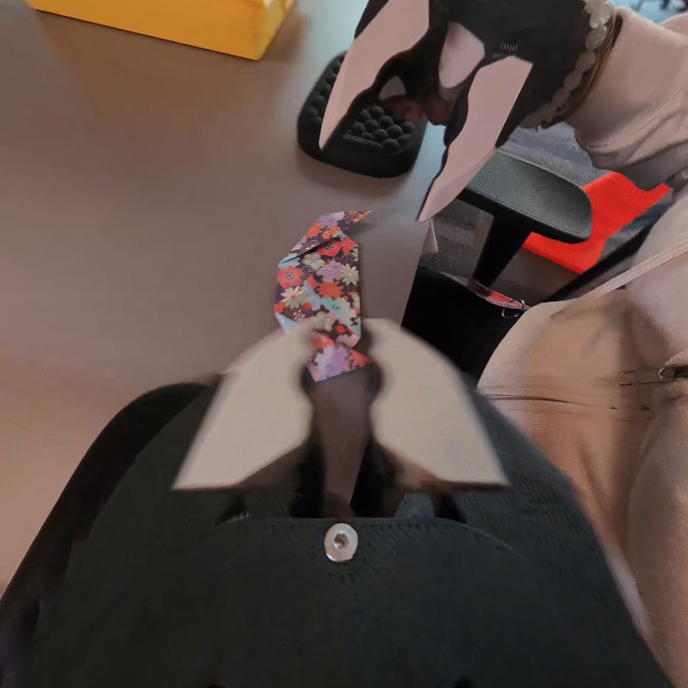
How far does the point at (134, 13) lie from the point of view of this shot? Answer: Approximately 12.4 inches.
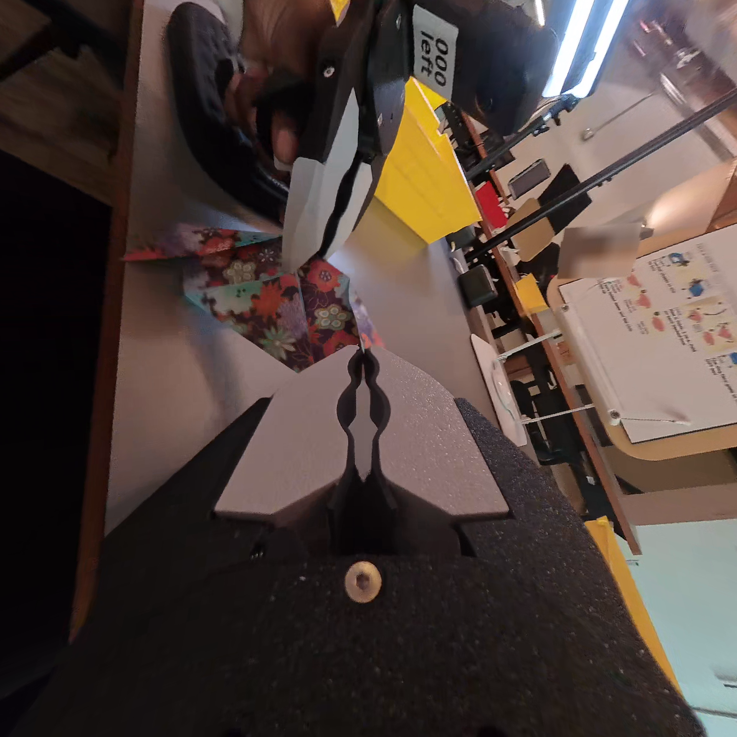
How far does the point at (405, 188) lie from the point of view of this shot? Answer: Approximately 17.8 inches.
